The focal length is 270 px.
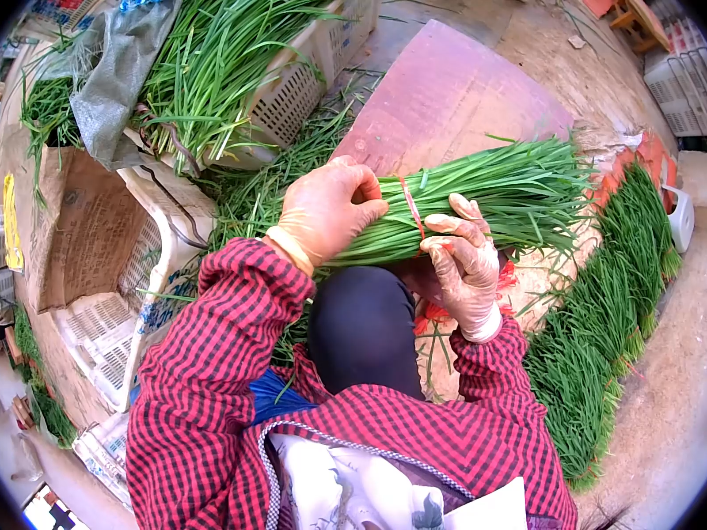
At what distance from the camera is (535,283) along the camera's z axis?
0.69 meters

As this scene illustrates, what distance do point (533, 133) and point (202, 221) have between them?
0.68m

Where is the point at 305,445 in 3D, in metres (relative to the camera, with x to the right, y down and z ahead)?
(-0.044, 0.166, 0.206)

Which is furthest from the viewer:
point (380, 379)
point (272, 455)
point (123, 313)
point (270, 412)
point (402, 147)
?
point (123, 313)

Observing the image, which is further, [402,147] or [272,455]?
[402,147]

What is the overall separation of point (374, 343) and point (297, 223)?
14.2cm

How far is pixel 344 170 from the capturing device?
0.25m

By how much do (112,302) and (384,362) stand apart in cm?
109.1

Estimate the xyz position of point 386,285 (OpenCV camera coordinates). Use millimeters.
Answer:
(36, 22, 295)

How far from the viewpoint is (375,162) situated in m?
0.38

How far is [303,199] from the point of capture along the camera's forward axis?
248 millimetres

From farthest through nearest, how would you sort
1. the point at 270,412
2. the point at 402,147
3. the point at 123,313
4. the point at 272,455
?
the point at 123,313, the point at 402,147, the point at 270,412, the point at 272,455

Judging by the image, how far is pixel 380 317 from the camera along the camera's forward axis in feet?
0.89

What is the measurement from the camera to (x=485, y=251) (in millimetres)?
272

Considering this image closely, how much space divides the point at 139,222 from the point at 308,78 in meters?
0.76

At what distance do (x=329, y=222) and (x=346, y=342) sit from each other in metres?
0.12

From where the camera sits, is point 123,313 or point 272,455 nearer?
point 272,455

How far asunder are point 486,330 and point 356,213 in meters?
0.21

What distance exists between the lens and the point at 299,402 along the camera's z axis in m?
0.35

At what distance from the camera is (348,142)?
0.38 meters

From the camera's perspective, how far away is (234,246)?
0.690ft

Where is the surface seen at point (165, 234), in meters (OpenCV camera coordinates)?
(-0.315, -0.049, 0.374)

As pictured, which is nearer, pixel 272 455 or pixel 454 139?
pixel 272 455
